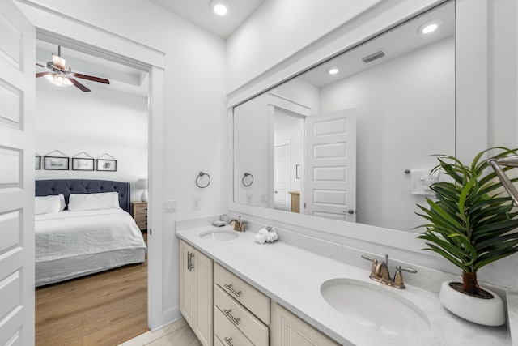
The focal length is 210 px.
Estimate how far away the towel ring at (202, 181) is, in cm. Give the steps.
Opposite edges: (203, 171), (203, 188)
Real size ≈ 16.8 cm
Size in the image = 188 - 171 = 17 px
Distance = focal length · real size / size in the image = 210 · 16.8 / 17 = 207.5 cm
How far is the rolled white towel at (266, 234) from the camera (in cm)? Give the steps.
Opposite edges: (255, 235), (278, 235)
Real size ≈ 17.6 cm
Size in the image = 278 - 255 = 23 px
Distance = focal length · real size / size in the image = 210 · 17.6 / 23 = 160.7 cm
